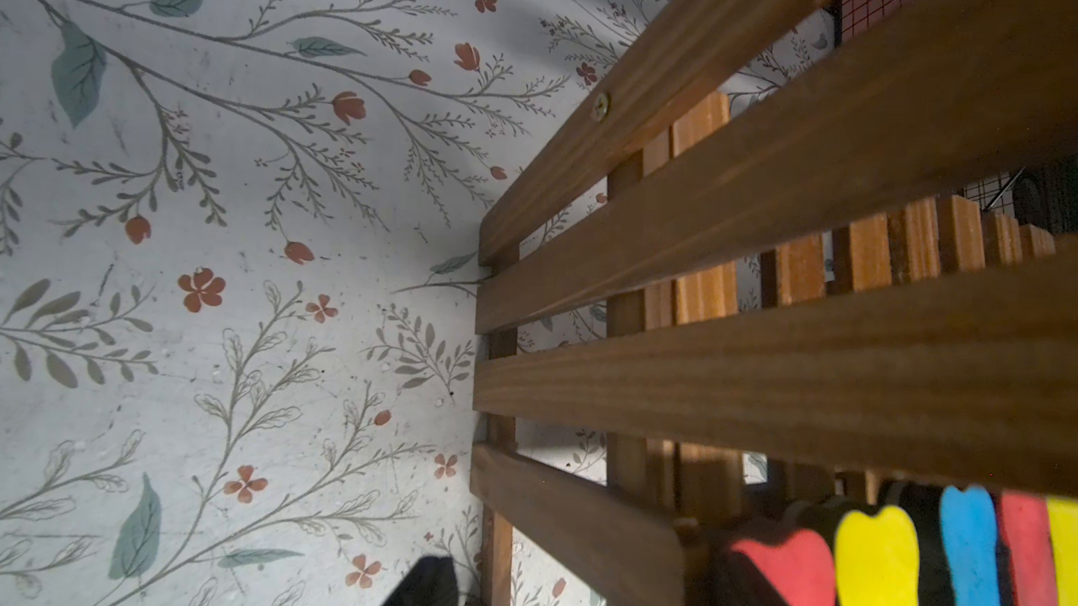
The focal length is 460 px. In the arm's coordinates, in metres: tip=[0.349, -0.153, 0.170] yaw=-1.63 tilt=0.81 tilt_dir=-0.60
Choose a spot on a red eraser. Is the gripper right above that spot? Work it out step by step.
Red eraser: at (791, 574)
Going straight down, the gripper lands at: (428, 482)
Gap right in the image ≈ 0.049 m
Gap up in the image ≈ -0.003 m
Image right, in the arm's axes = (cos(yaw), sin(yaw)) = (cos(-1.63), sin(-1.63)) = (-0.059, -0.998)
Image up, in the arm's axes = (-sin(yaw), cos(yaw)) = (0.998, -0.059)
Move = gap right * image right + gap up * image up = 0.049 * (-0.059, -0.998) + (-0.003) * (0.998, -0.059) = (-0.006, -0.049) m
Goal = tip + move = (0.349, -0.153) + (-0.006, -0.049) = (0.343, -0.202) m
Length of the move = sqrt((-0.006)^2 + (-0.049)^2) = 0.049 m
Lined up (within 0.02 m)? 0.049 >= 0.02, so no
